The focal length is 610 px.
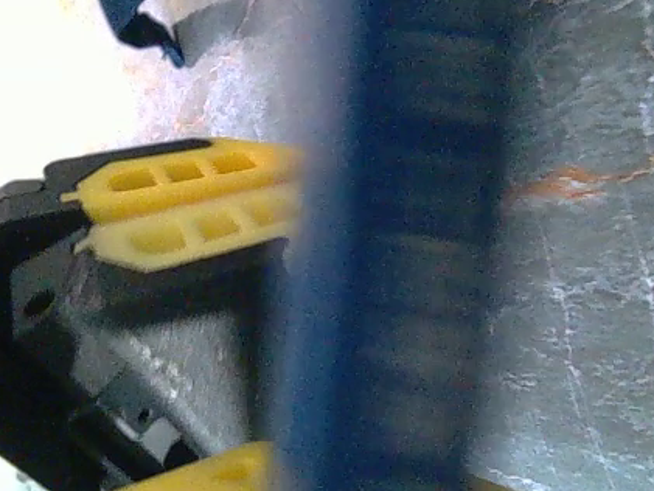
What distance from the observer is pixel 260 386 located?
118 millimetres

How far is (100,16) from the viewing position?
0.404 metres

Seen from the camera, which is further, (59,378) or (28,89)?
(28,89)

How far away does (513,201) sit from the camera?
120 mm

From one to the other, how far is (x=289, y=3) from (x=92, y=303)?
0.116 m

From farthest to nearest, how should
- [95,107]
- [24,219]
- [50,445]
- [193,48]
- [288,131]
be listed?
[95,107] → [193,48] → [288,131] → [24,219] → [50,445]

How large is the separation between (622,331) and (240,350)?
0.068m

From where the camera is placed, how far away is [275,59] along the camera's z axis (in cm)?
19.4

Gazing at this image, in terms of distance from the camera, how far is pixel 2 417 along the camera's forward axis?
0.299 ft

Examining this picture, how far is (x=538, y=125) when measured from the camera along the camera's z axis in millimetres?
110

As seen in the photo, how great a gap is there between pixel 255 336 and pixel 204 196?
0.034 metres

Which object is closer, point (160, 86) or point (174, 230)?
point (174, 230)

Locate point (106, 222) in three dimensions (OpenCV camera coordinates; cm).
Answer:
(-4.4, -0.5, 12.0)

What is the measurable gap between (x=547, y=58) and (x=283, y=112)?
10.7cm

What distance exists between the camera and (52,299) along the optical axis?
106 mm

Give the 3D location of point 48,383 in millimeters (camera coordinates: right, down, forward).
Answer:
(-50, 25, 107)

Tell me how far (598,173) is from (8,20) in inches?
25.83

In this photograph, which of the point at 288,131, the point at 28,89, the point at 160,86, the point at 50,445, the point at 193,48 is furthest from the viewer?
the point at 28,89

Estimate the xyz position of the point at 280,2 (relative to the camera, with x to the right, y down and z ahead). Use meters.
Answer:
(-0.014, -0.074, 0.184)

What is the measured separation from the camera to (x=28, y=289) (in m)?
0.110

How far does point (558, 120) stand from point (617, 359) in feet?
0.142

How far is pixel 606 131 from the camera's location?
0.099 m

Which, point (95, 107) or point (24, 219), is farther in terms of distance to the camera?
point (95, 107)
